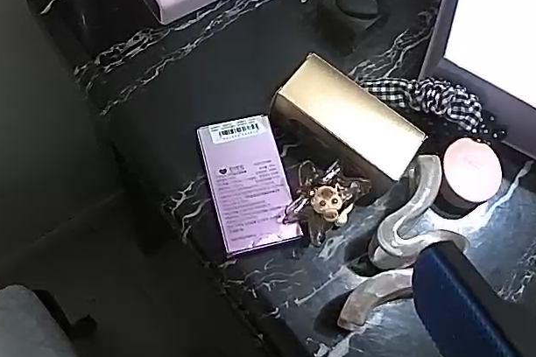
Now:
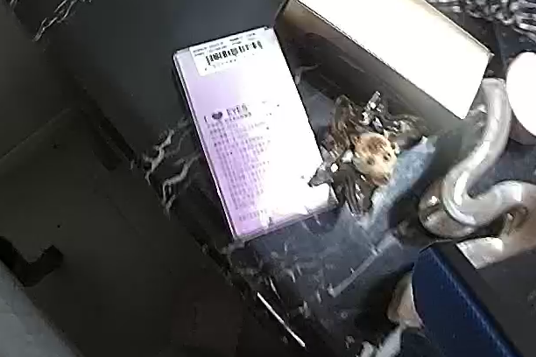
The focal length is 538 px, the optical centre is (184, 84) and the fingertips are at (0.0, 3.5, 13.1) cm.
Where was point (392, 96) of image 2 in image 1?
[349, 165]
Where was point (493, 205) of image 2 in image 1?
[419, 245]
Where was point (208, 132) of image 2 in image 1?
[216, 181]
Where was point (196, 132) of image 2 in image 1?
[208, 182]
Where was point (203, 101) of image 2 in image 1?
[214, 161]
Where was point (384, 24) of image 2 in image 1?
[343, 114]
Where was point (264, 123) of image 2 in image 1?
[255, 178]
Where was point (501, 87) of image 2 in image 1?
[435, 161]
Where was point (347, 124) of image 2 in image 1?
[312, 182]
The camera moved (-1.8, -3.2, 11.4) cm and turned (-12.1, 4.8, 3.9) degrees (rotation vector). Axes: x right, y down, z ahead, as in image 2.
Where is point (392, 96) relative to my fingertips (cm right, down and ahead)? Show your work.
Same point in image 1: (349, 165)
Lens distortion: noticeable, but triangulation still works here
With the camera's turn undone = (349, 165) rotated by (12.1, -4.8, -3.9) degrees = (301, 41)
Disparity in x = 301 − 392 = -91 px
Pixels from centre = 301 − 184 = 117 px
Depth = (focal length × move right − pixels from centre × move ahead) / disparity = (538 × (-1.8) − 117 × 11.4) / (-91) = (-968.4 − 1333.8) / (-91) = -2302.2 / (-91) = 25.3 cm
Right of the camera ≈ 10.4 cm
Down from the camera ≈ 0.6 cm
From the fingertips = (right, down, depth) − fingertips = (10.4, 0.6, 25.3) − (0.0, 3.5, 13.1) = (10.4, -2.9, 12.2) cm
Between the fingers? no
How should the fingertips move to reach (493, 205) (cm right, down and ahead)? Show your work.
Same point in image 1: (419, 245)
Lens distortion: too large to triangulate
Depth by eye ≈ 21.5 cm
Right of the camera ≈ 14.3 cm
Down from the camera ≈ 5.6 cm
From the fingertips = (right, down, depth) − fingertips = (14.3, 5.6, 21.5) − (0.0, 3.5, 13.1) = (14.3, 2.1, 8.4) cm
Between the fingers? no
